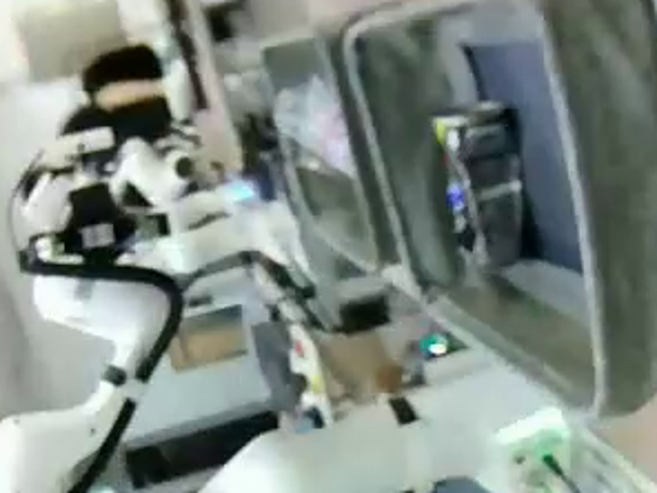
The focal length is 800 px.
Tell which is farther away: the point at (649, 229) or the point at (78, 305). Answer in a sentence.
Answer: That would be the point at (78, 305).
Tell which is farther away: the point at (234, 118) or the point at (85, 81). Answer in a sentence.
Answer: That would be the point at (85, 81).
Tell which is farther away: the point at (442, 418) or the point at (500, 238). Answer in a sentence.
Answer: That would be the point at (442, 418).
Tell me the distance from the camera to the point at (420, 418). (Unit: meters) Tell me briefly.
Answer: Maybe 0.928 meters.
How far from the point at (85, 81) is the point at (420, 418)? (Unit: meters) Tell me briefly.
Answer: Straight line: 5.786 meters.
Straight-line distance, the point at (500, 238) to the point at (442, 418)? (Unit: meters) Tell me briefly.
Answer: Close to 0.413 meters.
